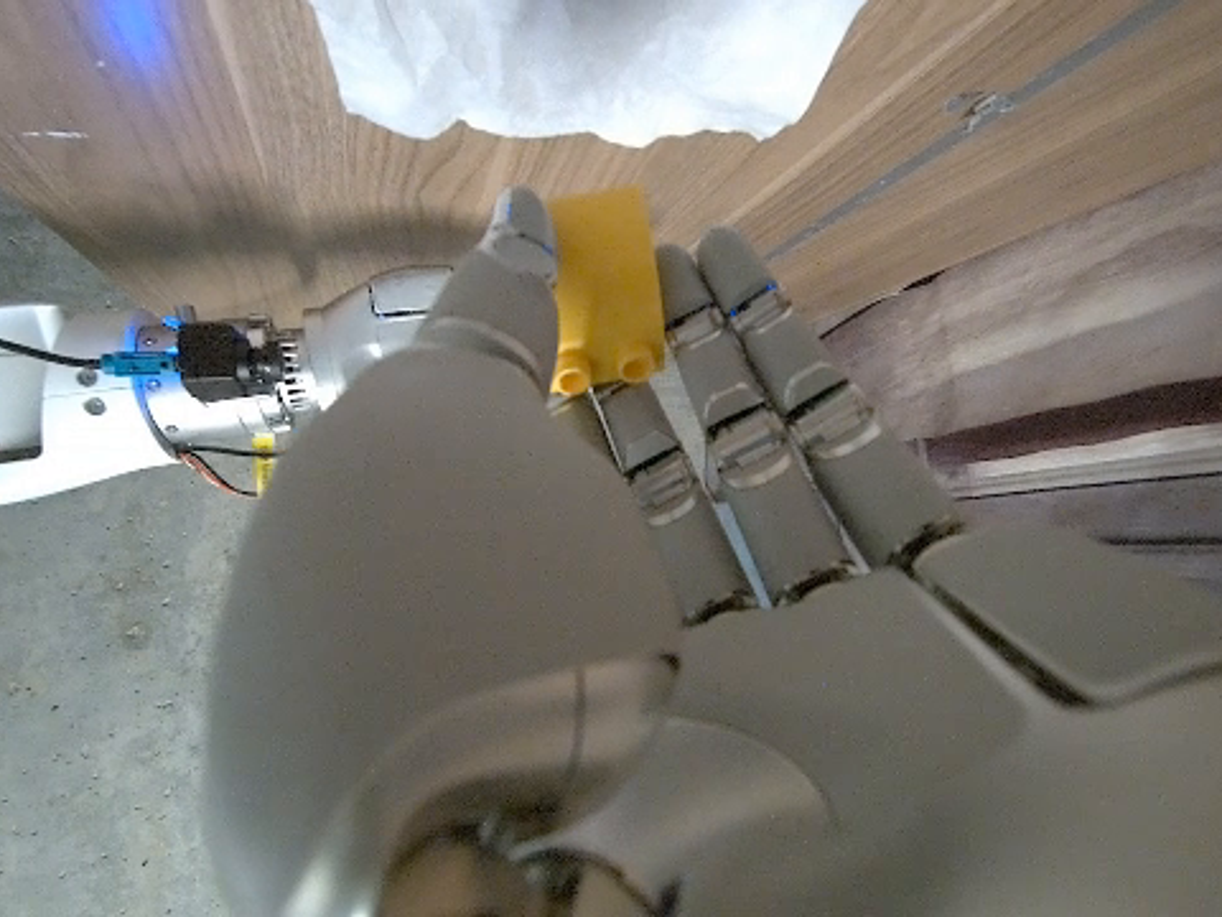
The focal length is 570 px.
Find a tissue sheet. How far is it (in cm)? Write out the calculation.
Location: (591, 62)
Edges: (334, 73), (826, 73)
Span in pixels = 826 - 334 = 492 px
Real span ~ 19.4 cm
Distance from the camera = focal length * real span / span in pixels = 570 * 19.4 / 492 = 22.5 cm
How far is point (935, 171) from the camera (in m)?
0.375
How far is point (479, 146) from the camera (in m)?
0.273
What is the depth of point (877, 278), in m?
0.607
